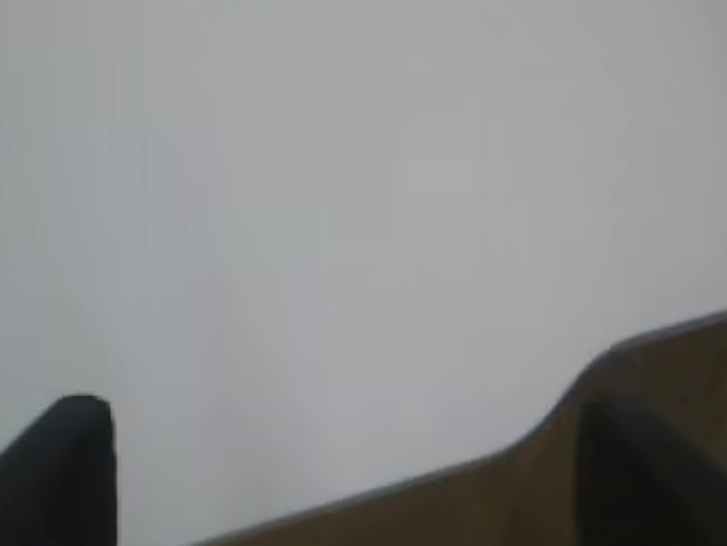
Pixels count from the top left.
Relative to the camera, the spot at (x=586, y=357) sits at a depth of 38.3 centimeters.
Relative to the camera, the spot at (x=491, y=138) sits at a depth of 41.4 centimeters.
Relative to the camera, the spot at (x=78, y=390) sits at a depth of 37.8 centimeters.
